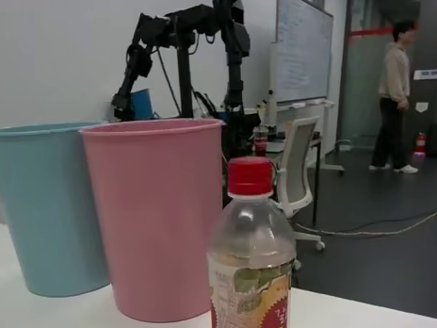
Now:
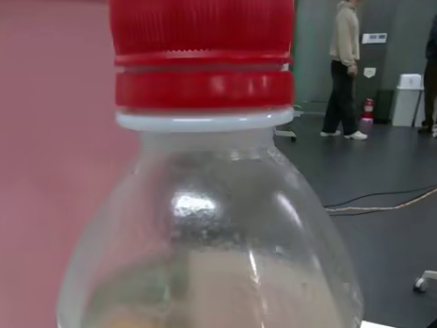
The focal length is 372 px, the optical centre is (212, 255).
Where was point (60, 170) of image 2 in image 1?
[175, 201]
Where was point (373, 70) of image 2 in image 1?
[425, 104]
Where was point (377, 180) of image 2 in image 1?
[424, 213]
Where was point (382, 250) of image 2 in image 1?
[424, 280]
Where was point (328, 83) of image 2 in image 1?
[378, 118]
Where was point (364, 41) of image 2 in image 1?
[416, 77]
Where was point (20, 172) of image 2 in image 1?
[157, 202]
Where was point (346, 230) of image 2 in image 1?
[388, 260]
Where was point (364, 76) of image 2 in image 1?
[416, 111]
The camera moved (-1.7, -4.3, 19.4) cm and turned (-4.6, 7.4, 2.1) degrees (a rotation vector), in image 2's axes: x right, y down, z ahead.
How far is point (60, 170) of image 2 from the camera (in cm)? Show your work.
In image 1: (175, 201)
Lens distortion: small
Without the rotation = (175, 201) rotated by (4.6, -7.4, -2.1) degrees = (122, 171)
Disparity in x = 122 - 60 = 62 px
Pixels from centre = 122 - 212 = -90 px
Depth = (focal length * move right - pixels from centre * move ahead) / disparity = (372 * (-1.7) - (-90) * 19.4) / 62 = (-632.4 - (-1746)) / 62 = 1113.6 / 62 = 18.0 cm
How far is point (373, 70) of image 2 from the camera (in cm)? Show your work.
In image 1: (425, 104)
Lens distortion: too large to triangulate
Depth by eye: about 535.9 cm
